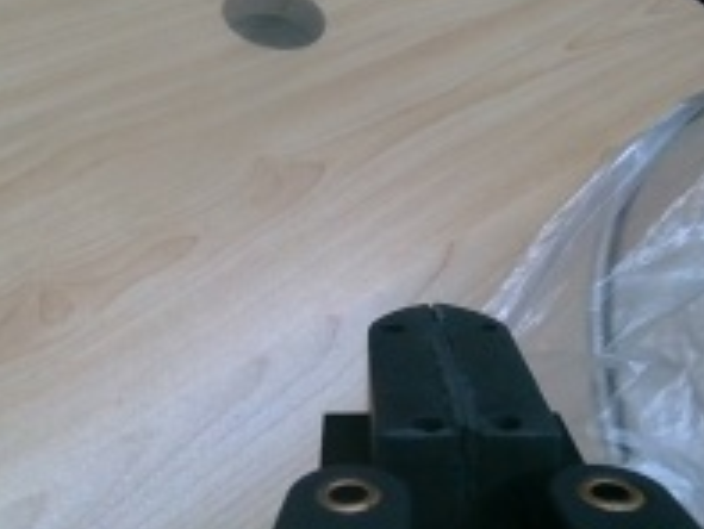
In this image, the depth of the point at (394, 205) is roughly 32.8 cm.
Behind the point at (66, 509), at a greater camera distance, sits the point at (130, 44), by 13.0 cm.
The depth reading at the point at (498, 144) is 36.6 cm.
